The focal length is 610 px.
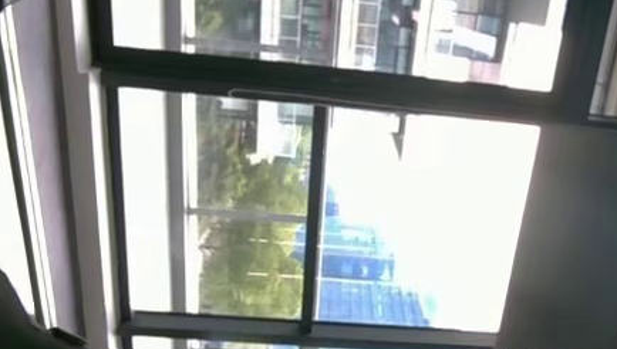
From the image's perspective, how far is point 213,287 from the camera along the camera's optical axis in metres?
2.443

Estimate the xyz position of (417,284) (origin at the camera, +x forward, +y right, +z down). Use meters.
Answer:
(2.353, 0.430, 0.434)

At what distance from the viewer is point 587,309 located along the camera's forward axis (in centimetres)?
218.7

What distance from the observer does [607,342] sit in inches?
86.23

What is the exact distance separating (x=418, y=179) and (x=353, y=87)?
422 millimetres

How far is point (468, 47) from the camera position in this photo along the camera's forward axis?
6.952ft

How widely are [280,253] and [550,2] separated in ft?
4.345

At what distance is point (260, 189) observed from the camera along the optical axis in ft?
7.645

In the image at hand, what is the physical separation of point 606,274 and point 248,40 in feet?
5.075

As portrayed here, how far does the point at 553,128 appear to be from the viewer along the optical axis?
6.868 feet

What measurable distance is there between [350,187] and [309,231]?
0.233 meters

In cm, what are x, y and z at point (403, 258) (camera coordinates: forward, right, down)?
(233.7, 37.0, 32.9)

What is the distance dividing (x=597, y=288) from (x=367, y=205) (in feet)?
3.049

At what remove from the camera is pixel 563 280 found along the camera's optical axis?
85.91 inches

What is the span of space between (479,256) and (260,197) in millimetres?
865

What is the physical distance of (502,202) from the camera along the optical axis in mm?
2226

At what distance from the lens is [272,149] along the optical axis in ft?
7.518

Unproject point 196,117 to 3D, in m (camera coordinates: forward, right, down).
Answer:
(2.286, -0.388, -0.199)
